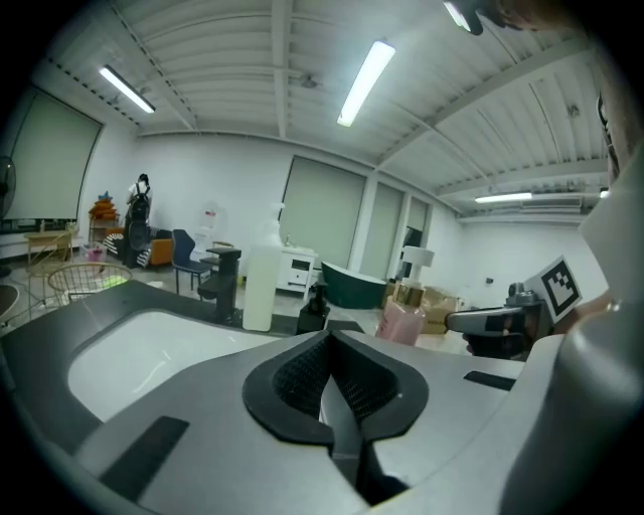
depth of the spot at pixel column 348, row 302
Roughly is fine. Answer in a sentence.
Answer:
From the viewpoint of this photo, the spot at pixel column 348, row 302 is 97 inches away.
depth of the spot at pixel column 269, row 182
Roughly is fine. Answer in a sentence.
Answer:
From the viewpoint of this photo, the spot at pixel column 269, row 182 is 103 inches away.
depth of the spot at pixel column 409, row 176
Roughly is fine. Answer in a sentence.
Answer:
From the viewpoint of this photo, the spot at pixel column 409, row 176 is 116 inches away.
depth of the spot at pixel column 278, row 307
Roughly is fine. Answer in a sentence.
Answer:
From the viewpoint of this photo, the spot at pixel column 278, row 307 is 80 inches away.
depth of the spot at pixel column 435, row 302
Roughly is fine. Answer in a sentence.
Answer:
From the viewpoint of this photo, the spot at pixel column 435, row 302 is 77 inches away.
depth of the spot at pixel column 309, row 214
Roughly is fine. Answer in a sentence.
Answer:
From the viewpoint of this photo, the spot at pixel column 309, row 214 is 114 inches away.
